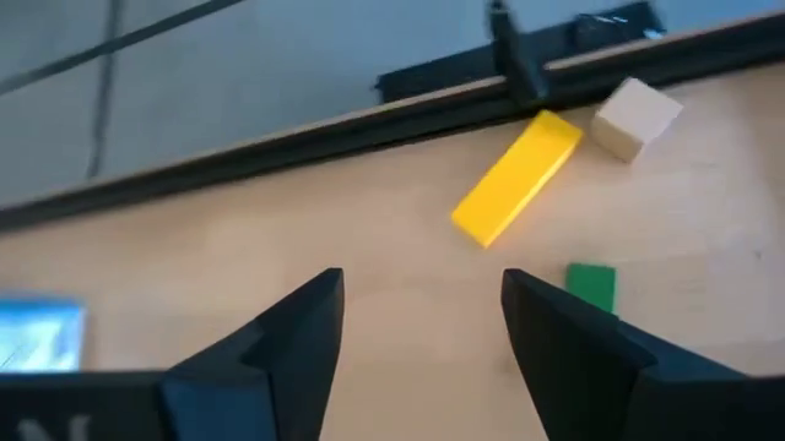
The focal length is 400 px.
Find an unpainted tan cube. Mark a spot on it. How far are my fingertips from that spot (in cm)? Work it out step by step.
Where the fingertips would meet: at (429, 285), depth ≈ 10.9 cm
Unpainted tan cube: at (637, 118), depth ≈ 21.4 cm
Ahead = object depth - fingertip depth = 21.4 - 10.9 = 10.5 cm
Right of the fingertips ≈ 12.4 cm
Down from the fingertips ≈ -7.3 cm
Distance = √(ahead² + right² + down²) = √(10.5² + 12.4² + (-7.3)²) = 17.8 cm
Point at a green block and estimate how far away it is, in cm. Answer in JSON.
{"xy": [591, 290], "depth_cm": 20.7}
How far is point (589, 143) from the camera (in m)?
0.239
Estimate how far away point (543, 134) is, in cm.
23.8
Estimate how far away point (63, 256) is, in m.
0.361
